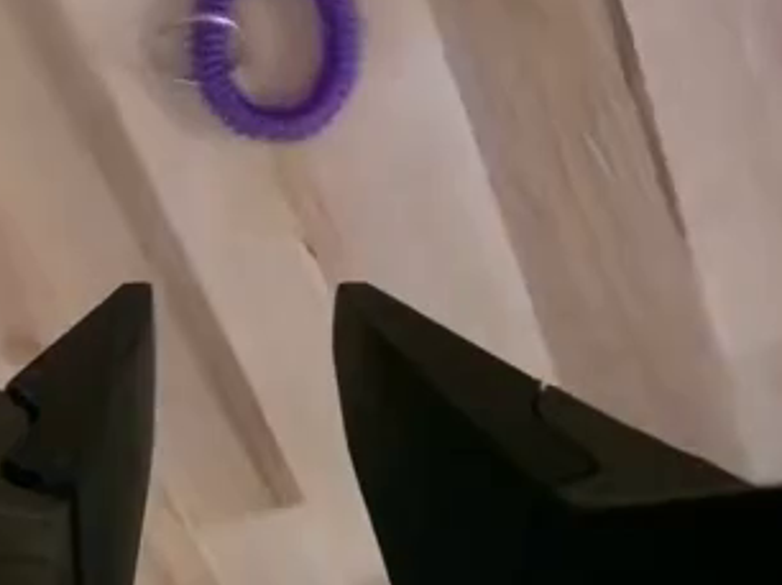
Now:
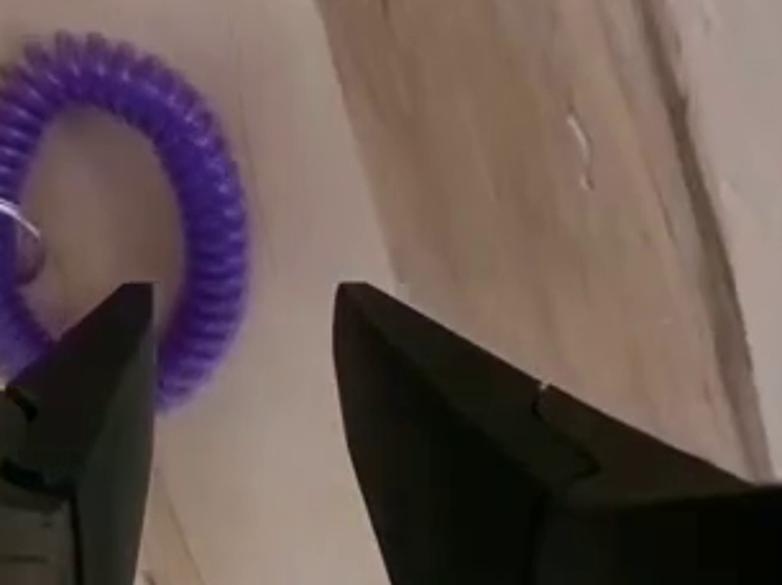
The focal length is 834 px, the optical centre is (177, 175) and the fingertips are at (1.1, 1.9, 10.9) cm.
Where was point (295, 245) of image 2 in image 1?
[385, 39]
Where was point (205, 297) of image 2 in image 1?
[337, 70]
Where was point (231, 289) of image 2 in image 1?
[352, 65]
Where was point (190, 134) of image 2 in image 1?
out of view
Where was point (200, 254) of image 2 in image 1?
[332, 46]
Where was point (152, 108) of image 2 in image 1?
out of view
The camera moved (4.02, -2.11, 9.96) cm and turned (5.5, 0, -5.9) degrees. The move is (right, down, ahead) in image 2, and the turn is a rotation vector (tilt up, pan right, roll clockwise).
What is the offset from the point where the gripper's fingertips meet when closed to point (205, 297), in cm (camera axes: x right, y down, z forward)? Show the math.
Match in image 1: (337, 70)
Lens distortion: small
Without the rotation = (337, 70) rotated by (-5.5, 0, 5.9) degrees = (342, 167)
Disparity in x = 342 - 205 = 137 px
Pixels from centre = 342 - 177 = 165 px
Depth = (focal length · move right - pixels from centre · move ahead) / disparity = (834 · 4.02 - 165 · 9.96) / 137 = (3352.68 - 1643.4) / 137 = 1709.28 / 137 = 12.5 cm
Right of the camera = (x - centre x) · depth / focal length = (205 - 177) · 12.5 / 834 = 0.4 cm
Down from the camera = (y - centre y) · depth / focal length = (297 - 175) · 12.5 / 834 = 1.8 cm
Offset = (right, down, depth) - fingertips = (0.4, 1.8, 12.5) - (1.1, 1.9, 10.9) = (-0.7, -0.1, 1.6) cm
Between the fingers? maybe
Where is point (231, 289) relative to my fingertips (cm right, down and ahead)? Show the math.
Match in image 1: (352, 65)
Lens distortion: small
Without the rotation = (352, 65) rotated by (-5.5, 0, 5.9) degrees = (357, 164)
Disparity in x = 357 - 231 = 126 px
Pixels from centre = 357 - 177 = 180 px
Depth = (focal length · move right - pixels from centre · move ahead) / disparity = (834 · 4.02 - 180 · 9.96) / 126 = (3352.68 - 1792.8) / 126 = 1559.88 / 126 = 12.4 cm
Right of the camera = (x - centre x) · depth / focal length = (231 - 177) · 12.4 / 834 = 0.8 cm
Down from the camera = (y - centre y) · depth / focal length = (289 - 175) · 12.4 / 834 = 1.7 cm
Offset = (right, down, depth) - fingertips = (0.8, 1.7, 12.4) - (1.1, 1.9, 10.9) = (-0.3, -0.2, 1.5) cm
Between the fingers? maybe
